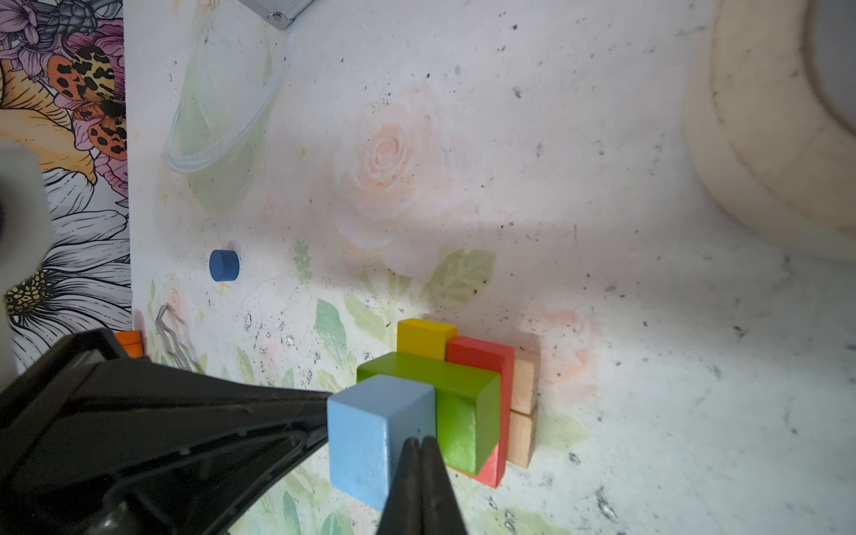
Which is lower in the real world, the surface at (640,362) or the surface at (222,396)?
the surface at (640,362)

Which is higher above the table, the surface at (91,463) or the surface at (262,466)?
the surface at (91,463)

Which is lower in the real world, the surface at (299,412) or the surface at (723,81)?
the surface at (723,81)

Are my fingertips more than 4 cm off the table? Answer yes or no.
yes

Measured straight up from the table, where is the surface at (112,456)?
13.9 cm

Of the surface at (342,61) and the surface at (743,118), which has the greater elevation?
the surface at (743,118)

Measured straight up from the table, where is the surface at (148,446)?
13.2 cm

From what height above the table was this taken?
16.0 cm

